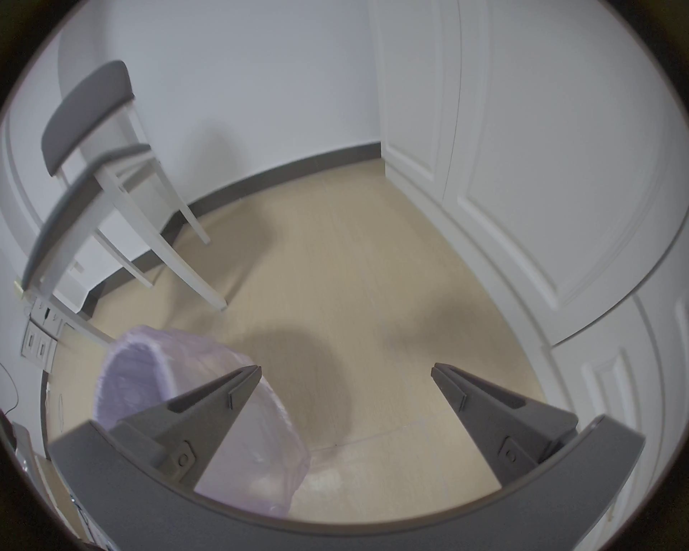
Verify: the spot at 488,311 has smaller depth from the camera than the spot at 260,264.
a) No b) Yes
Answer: b
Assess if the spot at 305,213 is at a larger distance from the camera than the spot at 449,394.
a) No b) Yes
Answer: b
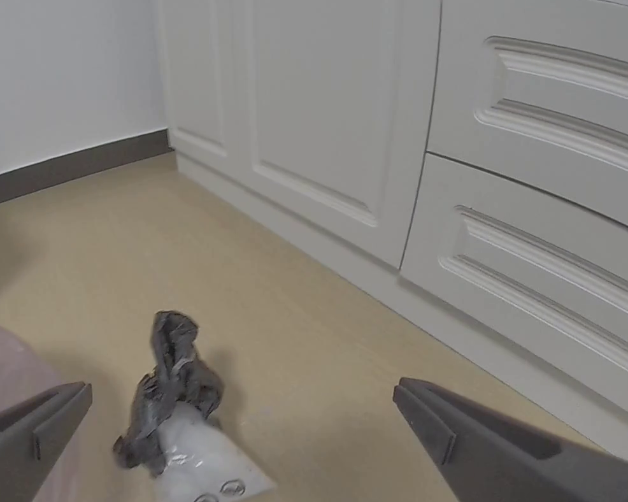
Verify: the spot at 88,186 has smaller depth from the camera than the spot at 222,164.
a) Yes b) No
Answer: b
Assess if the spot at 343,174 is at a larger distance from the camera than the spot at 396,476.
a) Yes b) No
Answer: a
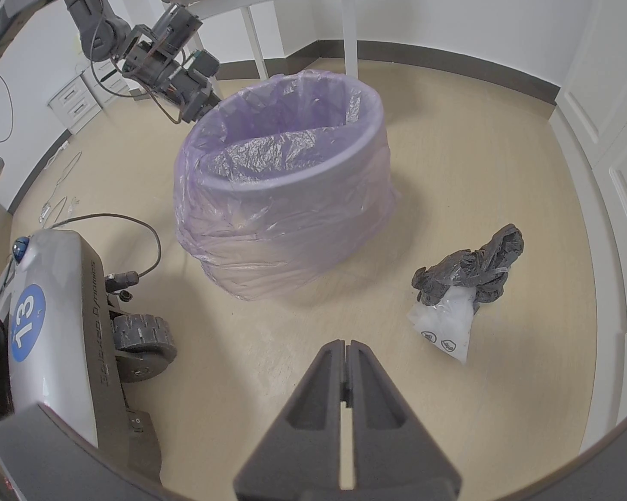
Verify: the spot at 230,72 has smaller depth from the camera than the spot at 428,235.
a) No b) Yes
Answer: a
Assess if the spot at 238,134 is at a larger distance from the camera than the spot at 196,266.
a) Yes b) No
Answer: b
